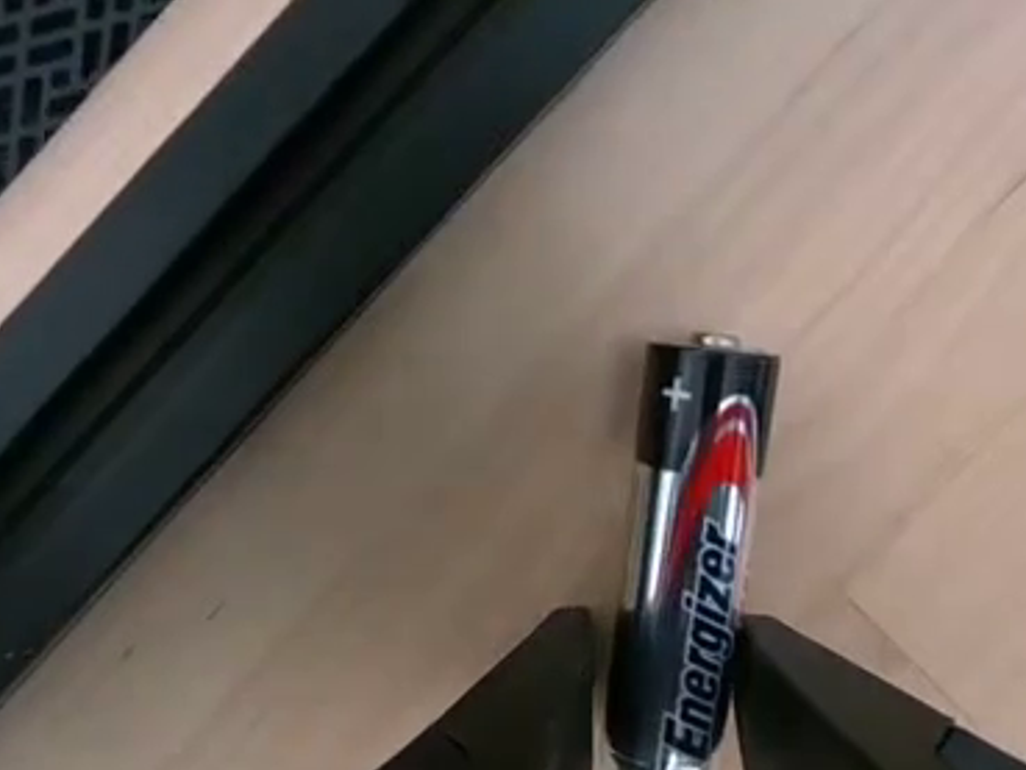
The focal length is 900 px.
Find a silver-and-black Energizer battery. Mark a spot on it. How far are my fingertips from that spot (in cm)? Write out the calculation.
Where the fingertips would meet: pixel (669, 664), depth ~ 11.0 cm
Silver-and-black Energizer battery: pixel (710, 382), depth ~ 9.2 cm
Ahead = object depth - fingertip depth = 9.2 - 11.0 = -1.8 cm
Right of the fingertips ~ 0.3 cm
Down from the fingertips ~ -3.2 cm
Distance = sqrt(ahead**2 + right**2 + down**2) = sqrt((-1.8)**2 + 0.3**2 + (-3.2)**2) = 3.7 cm
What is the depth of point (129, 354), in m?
0.078
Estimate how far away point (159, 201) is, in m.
0.070
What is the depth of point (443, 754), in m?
0.070
